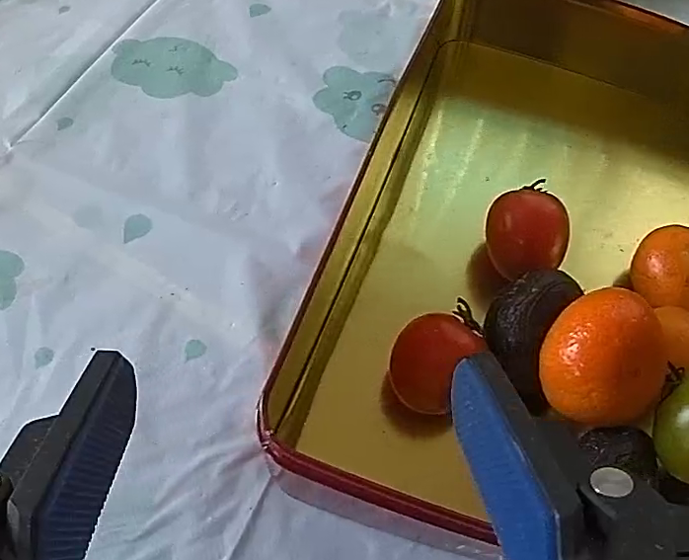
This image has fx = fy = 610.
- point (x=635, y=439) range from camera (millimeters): 163
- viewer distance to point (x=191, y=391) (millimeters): 198
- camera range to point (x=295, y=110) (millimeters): 266
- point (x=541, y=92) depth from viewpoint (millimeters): 277
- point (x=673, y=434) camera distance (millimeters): 154
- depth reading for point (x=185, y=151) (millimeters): 251
